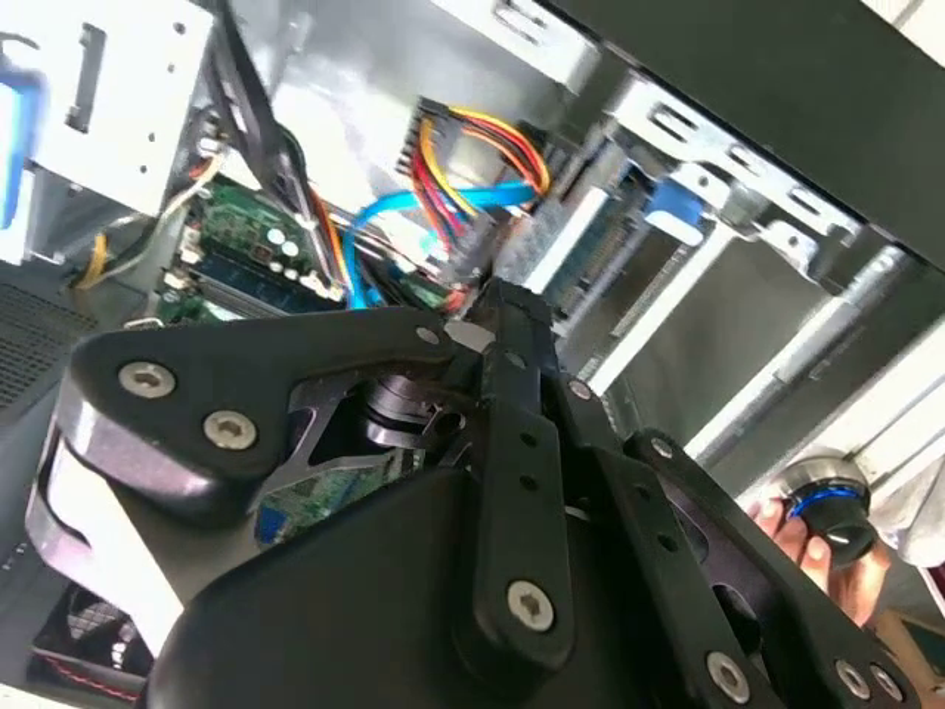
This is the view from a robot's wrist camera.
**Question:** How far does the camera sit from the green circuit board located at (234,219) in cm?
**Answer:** 32.3

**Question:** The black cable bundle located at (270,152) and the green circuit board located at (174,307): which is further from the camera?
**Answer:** green circuit board

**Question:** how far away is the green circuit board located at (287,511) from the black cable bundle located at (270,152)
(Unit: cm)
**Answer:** 31.0

